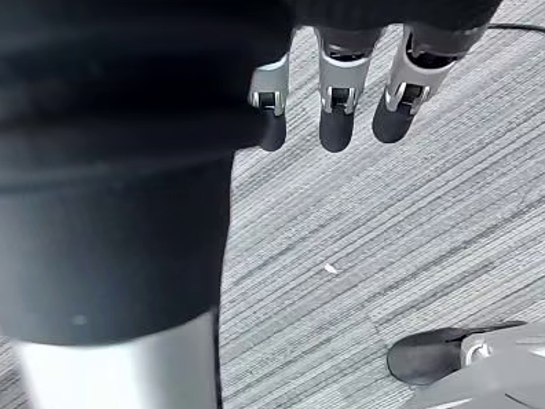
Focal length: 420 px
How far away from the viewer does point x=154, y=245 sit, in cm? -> From the viewpoint of this photo, point x=154, y=245 is 5.0 cm away.
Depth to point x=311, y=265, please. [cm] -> In camera coordinates, point x=311, y=265 has a depth of 64.1 cm.
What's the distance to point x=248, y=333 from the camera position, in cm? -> Point x=248, y=333 is at a depth of 65.3 cm.
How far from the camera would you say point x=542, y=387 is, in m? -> The depth of point x=542, y=387 is 0.175 m.
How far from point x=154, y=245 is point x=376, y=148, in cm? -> The direct distance between point x=376, y=148 and point x=154, y=245 works out to 63.1 cm.
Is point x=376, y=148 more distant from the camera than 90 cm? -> No
